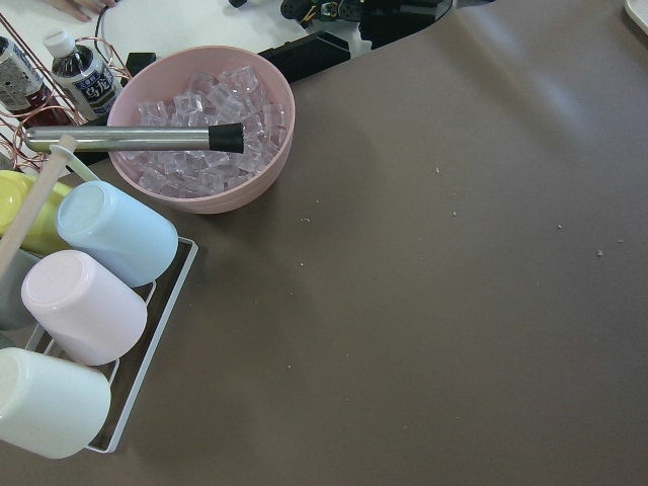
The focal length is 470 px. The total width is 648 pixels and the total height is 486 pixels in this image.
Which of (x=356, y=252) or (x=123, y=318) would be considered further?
(x=356, y=252)

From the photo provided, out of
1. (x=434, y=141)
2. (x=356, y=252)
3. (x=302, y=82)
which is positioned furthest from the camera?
(x=302, y=82)

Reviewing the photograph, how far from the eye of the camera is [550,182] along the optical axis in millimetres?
542

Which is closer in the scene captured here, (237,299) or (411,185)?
(237,299)

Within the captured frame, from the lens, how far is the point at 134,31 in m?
0.802

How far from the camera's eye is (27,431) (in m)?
0.338

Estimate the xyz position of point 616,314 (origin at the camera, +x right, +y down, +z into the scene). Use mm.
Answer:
(297, 70, 478)

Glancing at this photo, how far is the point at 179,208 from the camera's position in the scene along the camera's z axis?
493mm

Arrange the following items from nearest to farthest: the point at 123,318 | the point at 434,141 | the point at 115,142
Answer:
the point at 123,318 → the point at 115,142 → the point at 434,141

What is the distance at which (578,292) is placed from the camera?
490mm

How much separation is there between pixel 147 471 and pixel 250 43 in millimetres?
639

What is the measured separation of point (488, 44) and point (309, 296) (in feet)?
1.374

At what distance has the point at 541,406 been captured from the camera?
0.449 m

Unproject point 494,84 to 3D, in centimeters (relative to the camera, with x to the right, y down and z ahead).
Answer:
(21.8, -20.6, 60.2)

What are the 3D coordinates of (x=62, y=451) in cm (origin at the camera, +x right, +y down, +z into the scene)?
(-20.6, 16.1, 36.8)

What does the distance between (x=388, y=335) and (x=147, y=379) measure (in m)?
0.252

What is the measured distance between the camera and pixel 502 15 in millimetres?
647

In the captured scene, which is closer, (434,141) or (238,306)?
(238,306)

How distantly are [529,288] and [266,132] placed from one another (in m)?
0.331

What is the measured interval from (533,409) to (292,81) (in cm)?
48.8

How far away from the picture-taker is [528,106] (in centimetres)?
58.5

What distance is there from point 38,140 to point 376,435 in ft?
1.368

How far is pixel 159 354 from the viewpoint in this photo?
495 mm
